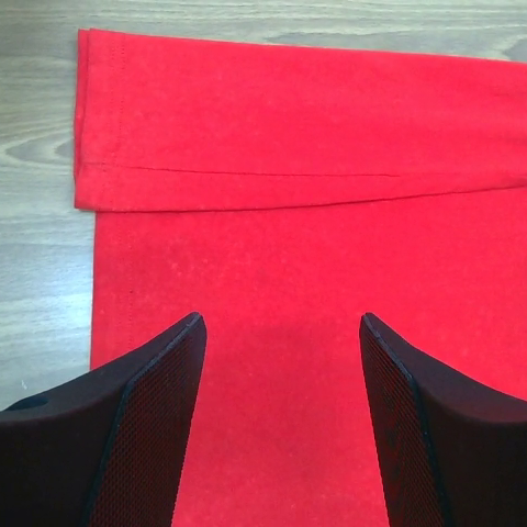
end effector to the red cloth located at (279,191) axial: 5 in
